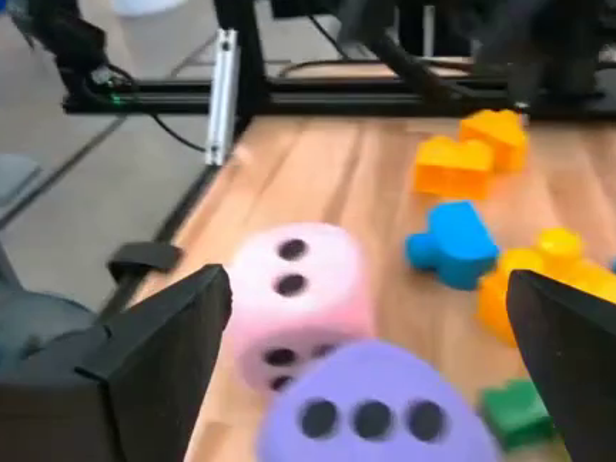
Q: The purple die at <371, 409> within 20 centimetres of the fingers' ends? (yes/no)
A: Yes
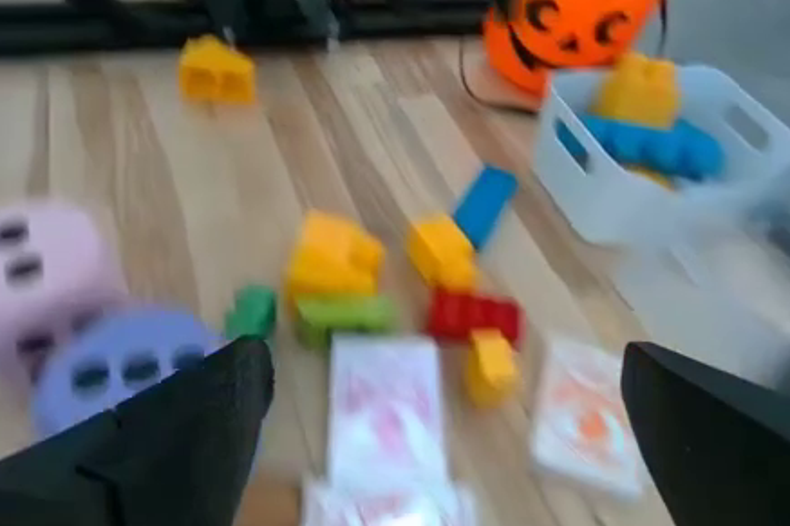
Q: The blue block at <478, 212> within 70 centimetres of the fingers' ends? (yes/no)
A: Yes
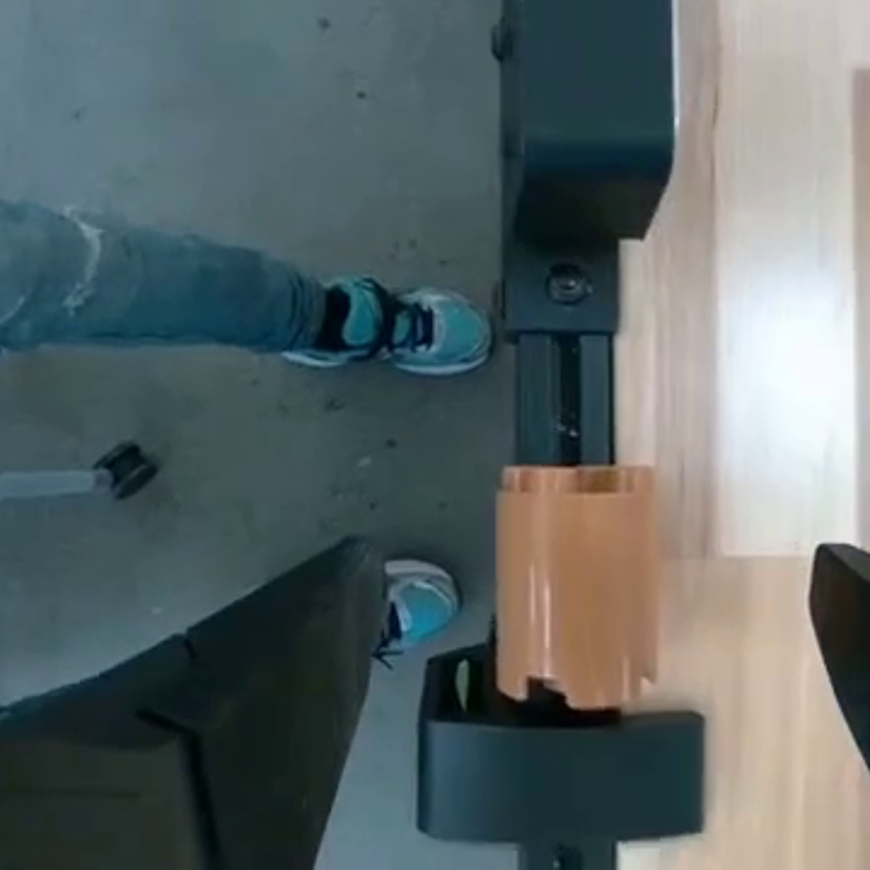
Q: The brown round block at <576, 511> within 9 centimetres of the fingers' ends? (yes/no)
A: Yes
